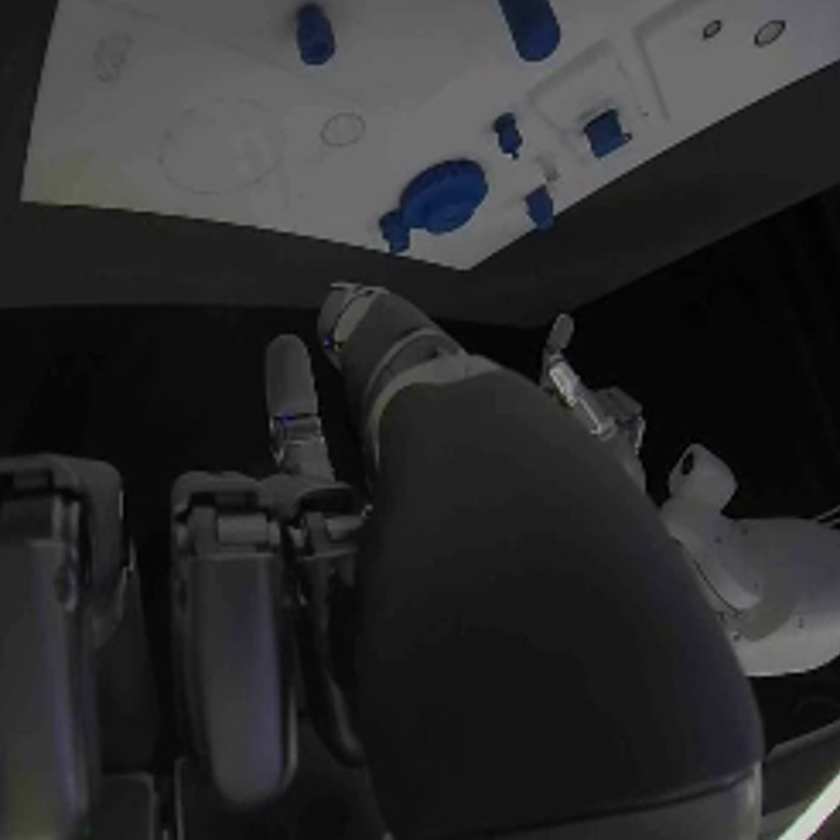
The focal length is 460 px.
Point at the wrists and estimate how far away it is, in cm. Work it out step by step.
Position in the image: (428, 203)
Edges: (385, 228), (485, 177)
Size in the image = sqrt((485 - 385)^2 + (228 - 177)^2) = 112 px
True size: about 7.6 cm
Depth = focal length * true size / size in the image = 460 * 7.6 / 112 = 31.2 cm
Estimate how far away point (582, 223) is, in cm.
44.5
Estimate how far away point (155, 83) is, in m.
0.15
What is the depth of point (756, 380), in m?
0.89
